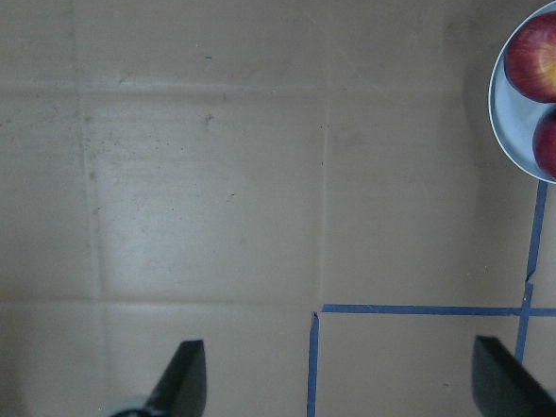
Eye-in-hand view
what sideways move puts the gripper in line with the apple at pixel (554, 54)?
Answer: Right: 19.9 centimetres
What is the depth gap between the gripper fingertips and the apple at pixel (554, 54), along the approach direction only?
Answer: 22.1 centimetres
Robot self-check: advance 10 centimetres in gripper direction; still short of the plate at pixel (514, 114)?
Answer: Yes
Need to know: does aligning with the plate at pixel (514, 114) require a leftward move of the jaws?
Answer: No
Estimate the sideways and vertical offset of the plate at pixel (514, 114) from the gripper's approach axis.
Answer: Right: 19.9 centimetres and up: 10.8 centimetres
